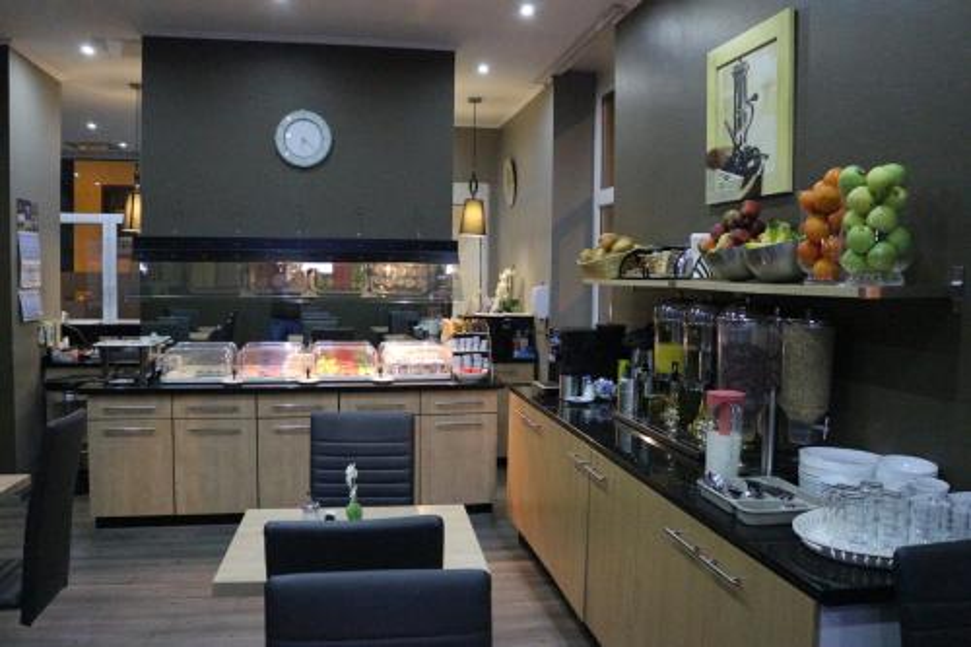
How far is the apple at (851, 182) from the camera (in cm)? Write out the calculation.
Opposite edges: (847, 165), (847, 195)
Actual span ≈ 7.8 cm
Span in pixels = 195 − 165 = 30 px
Focal length ≈ 850 px
Depth = focal length × actual span / span in pixels = 850 × 7.8 / 30 = 221.0 cm
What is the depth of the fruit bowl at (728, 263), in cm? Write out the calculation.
Opposite edges: (703, 256), (752, 277)
Actual span ≈ 17.9 cm
Span in pixels = √((752 − 703)² + (277 − 256)²) = 53 px
Depth = focal length × actual span / span in pixels = 850 × 17.9 / 53 = 287.1 cm
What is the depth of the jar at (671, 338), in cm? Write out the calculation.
Opposite edges: (669, 301), (668, 374)
Actual span ≈ 30.8 cm
Span in pixels = √((669 − 668)² + (374 − 301)²) = 73 px
Depth = focal length × actual span / span in pixels = 850 × 30.8 / 73 = 358.6 cm
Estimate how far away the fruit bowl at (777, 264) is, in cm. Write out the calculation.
Opposite edges: (745, 261), (798, 261)
Actual span ≈ 15.9 cm
Span in pixels = 798 − 745 = 53 px
Depth = focal length × actual span / span in pixels = 850 × 15.9 / 53 = 255.0 cm
